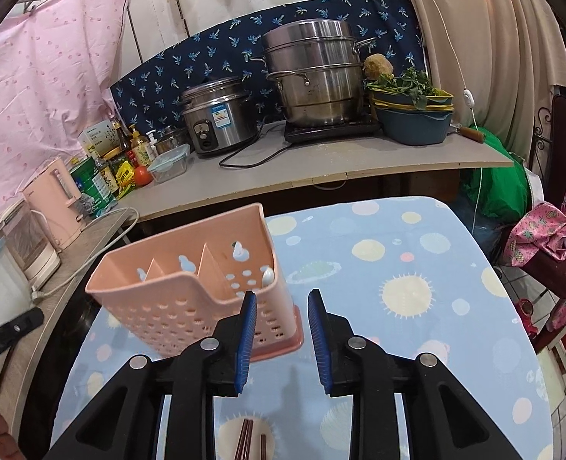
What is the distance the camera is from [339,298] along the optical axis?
0.27 meters

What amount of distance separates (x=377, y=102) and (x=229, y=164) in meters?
0.46

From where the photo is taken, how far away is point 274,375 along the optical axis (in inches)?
8.34

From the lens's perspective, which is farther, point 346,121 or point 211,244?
point 346,121

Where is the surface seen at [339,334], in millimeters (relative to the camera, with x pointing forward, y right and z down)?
(82, 22, 39)

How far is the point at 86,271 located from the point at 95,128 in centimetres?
83.9

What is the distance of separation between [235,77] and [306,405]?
0.87 m

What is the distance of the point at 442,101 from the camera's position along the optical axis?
1.373 ft

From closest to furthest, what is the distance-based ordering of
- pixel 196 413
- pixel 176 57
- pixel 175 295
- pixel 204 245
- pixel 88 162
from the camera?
pixel 196 413 < pixel 175 295 < pixel 204 245 < pixel 88 162 < pixel 176 57

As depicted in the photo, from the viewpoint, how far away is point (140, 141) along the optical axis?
84.6cm

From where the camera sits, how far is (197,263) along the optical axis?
227 millimetres

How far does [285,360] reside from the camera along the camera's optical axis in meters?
0.22

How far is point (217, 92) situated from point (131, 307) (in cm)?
71.3

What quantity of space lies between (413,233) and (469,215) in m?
0.57

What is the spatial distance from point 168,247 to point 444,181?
0.71 m

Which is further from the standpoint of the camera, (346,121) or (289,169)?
(346,121)

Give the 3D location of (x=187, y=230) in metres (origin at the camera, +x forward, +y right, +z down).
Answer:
(0.206, -0.087, 0.000)

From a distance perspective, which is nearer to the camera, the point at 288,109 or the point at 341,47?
the point at 341,47

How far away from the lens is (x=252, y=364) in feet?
0.74

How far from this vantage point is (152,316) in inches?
7.04

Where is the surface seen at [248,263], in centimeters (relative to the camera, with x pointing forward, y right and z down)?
(23.1, -3.4, 3.2)

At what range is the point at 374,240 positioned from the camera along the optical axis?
1.104 feet

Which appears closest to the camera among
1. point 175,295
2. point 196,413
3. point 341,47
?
point 196,413
